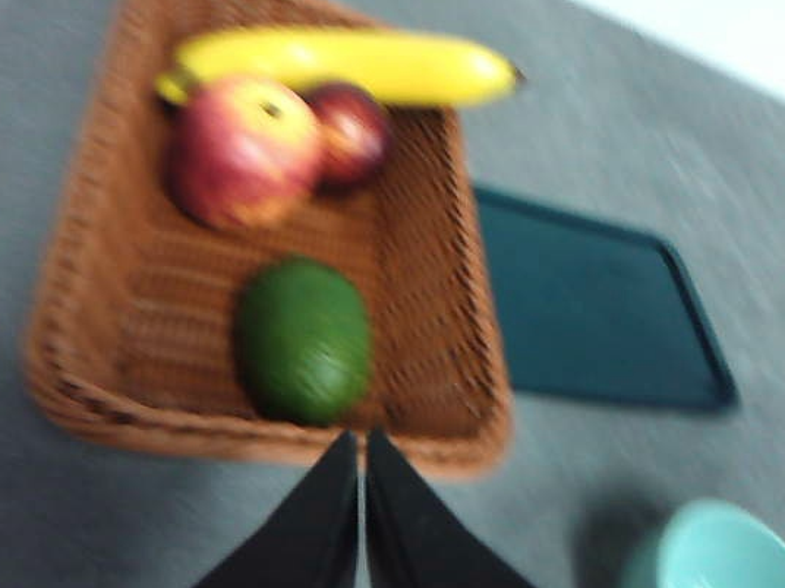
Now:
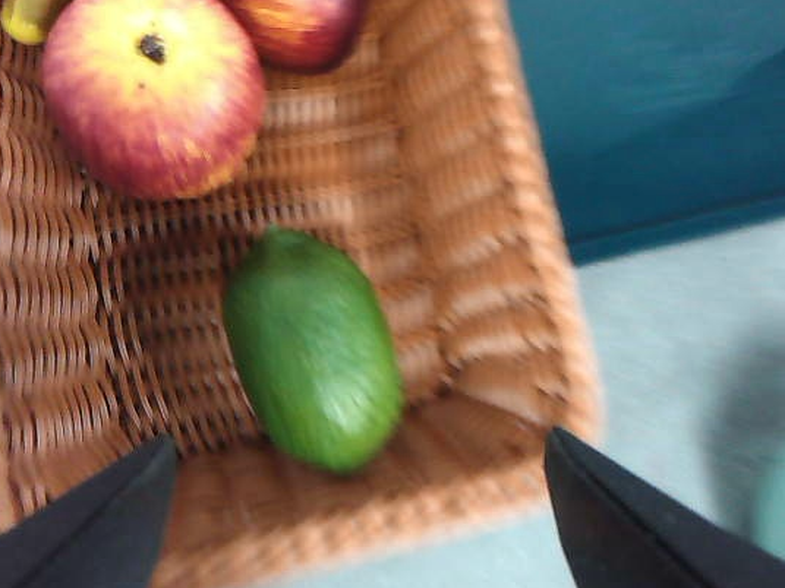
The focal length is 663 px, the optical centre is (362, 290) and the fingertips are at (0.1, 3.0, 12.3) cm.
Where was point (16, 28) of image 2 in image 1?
[166, 90]
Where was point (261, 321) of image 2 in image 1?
[286, 287]
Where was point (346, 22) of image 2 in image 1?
[375, 165]
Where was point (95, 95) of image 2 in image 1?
[227, 117]
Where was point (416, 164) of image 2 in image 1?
[390, 273]
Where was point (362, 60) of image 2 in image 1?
[364, 210]
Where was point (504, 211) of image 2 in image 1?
[456, 295]
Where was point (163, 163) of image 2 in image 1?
[249, 172]
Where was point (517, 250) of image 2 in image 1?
[463, 318]
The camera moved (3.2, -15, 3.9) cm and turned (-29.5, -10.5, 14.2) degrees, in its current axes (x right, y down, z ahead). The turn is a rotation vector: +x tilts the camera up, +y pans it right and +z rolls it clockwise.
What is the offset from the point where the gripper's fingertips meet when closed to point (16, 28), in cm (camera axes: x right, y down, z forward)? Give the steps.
Match in image 1: (166, 90)
Lens distortion: small
With the camera's turn undone = (166, 90) rotated by (29.5, 10.5, -14.2) degrees = (146, -306)
Parallax in y = -306 - 28 = -334 px
Pixels from centre = -306 - 290 = -596 px
Depth = (focal length * move down - pixels from centre * move ahead) / parallax = (663 * (-15) - (-596) * 3.9) / (-334) = (-9945 - (-2324.4)) / (-334) = -7620.6 / (-334) = 22.8 cm
Right of the camera = (x - centre x) * depth / focal length = (16 - 362) * 22.8 / 663 = -11.9 cm
Down from the camera = (y - centre y) * depth / focal length = (28 - 290) * 22.8 / 663 = -9.0 cm
From the fingertips = (right, down, depth) - fingertips = (-11.9, -9.0, 22.8) - (0.1, 3.0, 12.3) = (-12.0, -12.0, 10.5) cm
Between the fingers? no
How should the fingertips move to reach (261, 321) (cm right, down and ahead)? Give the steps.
Match in image 1: (286, 287)
Lens distortion: small
With the camera's turn undone = (286, 287) rotated by (29.5, 10.5, -14.2) degrees = (362, -78)
Parallax in y = -78 - 321 = -399 px
Pixels from centre = -78 - 290 = -368 px
Depth = (focal length * move down - pixels from centre * move ahead) / parallax = (663 * (-15) - (-368) * 3.9) / (-399) = (-9945 - (-1435.2)) / (-399) = -8509.8 / (-399) = 21.3 cm
Right of the camera = (x - centre x) * depth / focal length = (261 - 362) * 21.3 / 663 = -3.2 cm
Down from the camera = (y - centre y) * depth / focal length = (321 - 290) * 21.3 / 663 = 1.0 cm
From the fingertips = (right, down, depth) - fingertips = (-3.2, 1.0, 21.3) - (0.1, 3.0, 12.3) = (-3.3, -2.0, 9.0) cm
Between the fingers? no
